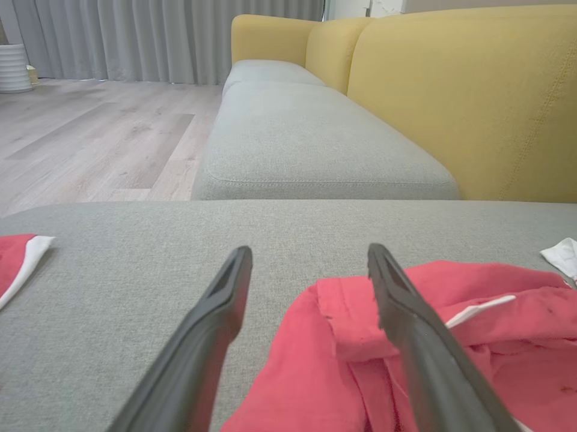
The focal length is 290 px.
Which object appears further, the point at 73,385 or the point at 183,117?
the point at 183,117

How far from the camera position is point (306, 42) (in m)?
2.464

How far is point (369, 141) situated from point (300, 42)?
2.199 m

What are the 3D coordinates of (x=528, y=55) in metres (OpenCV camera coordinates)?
(0.442, -0.299, 0.510)

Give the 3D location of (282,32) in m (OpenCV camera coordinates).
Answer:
(-0.049, -1.505, 2.445)

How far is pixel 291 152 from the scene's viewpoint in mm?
608

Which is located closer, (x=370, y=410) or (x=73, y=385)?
(x=370, y=410)

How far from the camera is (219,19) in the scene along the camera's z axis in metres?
3.135

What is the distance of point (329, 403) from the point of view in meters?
0.131

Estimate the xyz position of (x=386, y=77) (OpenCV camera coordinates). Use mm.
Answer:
(358, -505, 1063)

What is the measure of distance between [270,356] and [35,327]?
0.171 m

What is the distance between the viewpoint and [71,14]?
9.724 ft

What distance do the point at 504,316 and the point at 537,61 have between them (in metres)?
0.571

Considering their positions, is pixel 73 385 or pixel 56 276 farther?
pixel 56 276

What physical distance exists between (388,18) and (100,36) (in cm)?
318.0

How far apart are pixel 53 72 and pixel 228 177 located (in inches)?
150.35

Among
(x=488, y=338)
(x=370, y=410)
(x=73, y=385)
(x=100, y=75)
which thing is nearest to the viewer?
(x=370, y=410)

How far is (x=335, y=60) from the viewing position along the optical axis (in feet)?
5.350

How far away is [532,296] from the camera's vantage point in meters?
0.183

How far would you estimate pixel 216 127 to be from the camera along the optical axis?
805mm

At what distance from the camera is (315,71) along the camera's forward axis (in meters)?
2.104

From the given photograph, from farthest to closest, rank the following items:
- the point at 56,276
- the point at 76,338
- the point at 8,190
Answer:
the point at 8,190 > the point at 56,276 > the point at 76,338

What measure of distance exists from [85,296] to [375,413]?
0.230 metres
